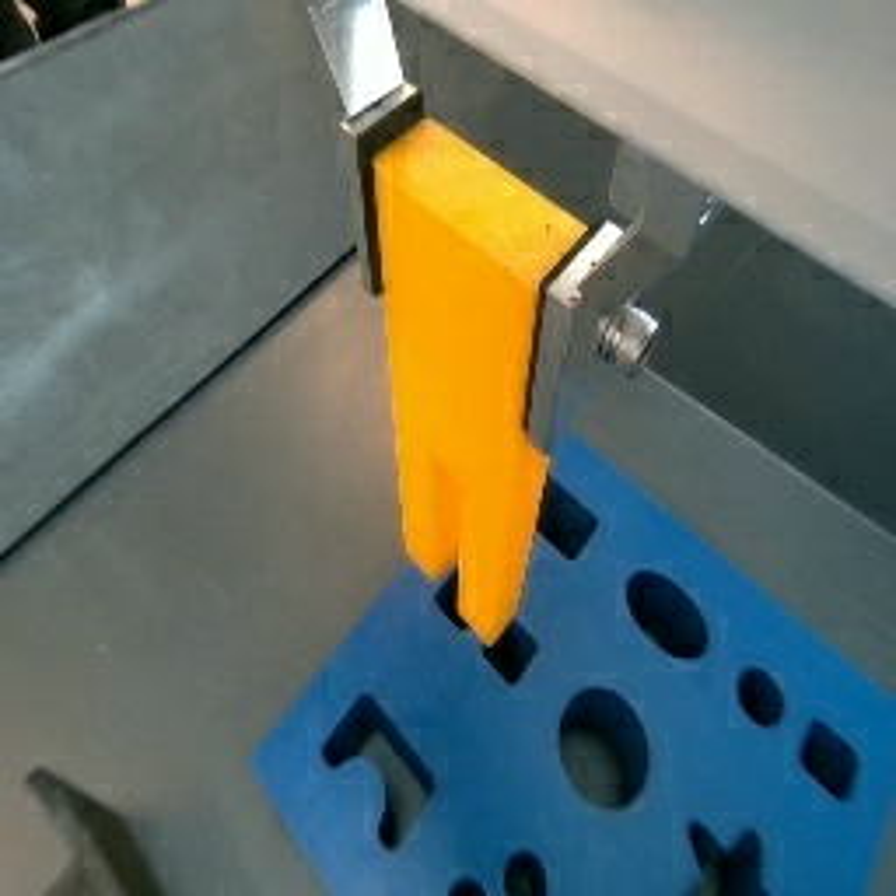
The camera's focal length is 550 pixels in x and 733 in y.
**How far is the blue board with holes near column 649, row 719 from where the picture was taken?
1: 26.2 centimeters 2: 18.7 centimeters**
1

